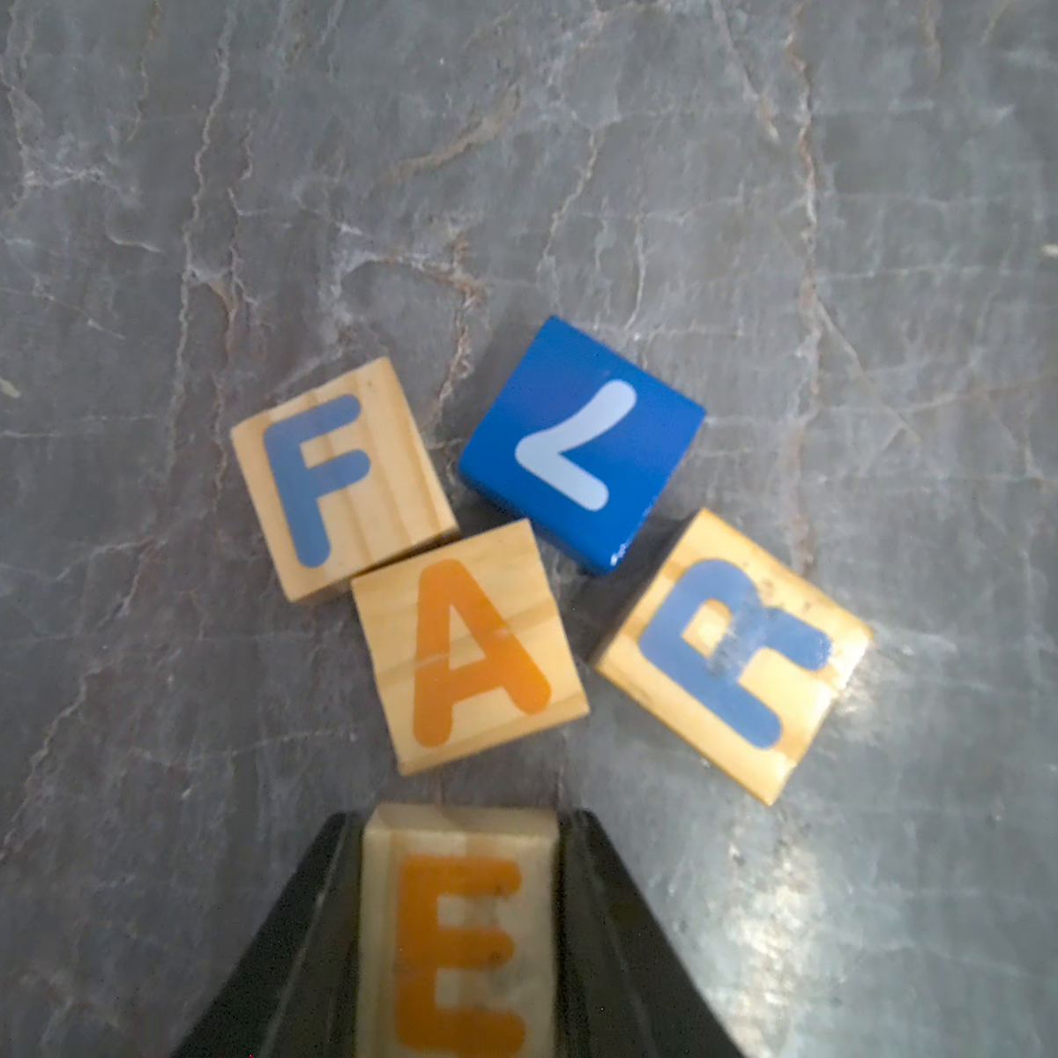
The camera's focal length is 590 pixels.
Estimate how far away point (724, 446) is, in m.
0.107
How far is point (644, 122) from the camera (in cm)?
11.8
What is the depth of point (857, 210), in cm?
11.2
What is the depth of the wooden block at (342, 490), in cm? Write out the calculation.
Actual span ≈ 3.0 cm
Edges: (303, 394), (374, 566)
Span in pixels = √((374 - 303)² + (566 - 394)²) = 186 px
Depth = focal length · actual span / span in pixels = 590 · 3.0 / 186 = 9.5 cm
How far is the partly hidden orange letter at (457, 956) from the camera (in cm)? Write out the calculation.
Actual span ≈ 1.6 cm
Edges: (396, 956), (512, 957)
Span in pixels = √((512 - 396)² + (957 - 956)²) = 116 px
Depth = focal length · actual span / span in pixels = 590 · 1.6 / 116 = 8.1 cm
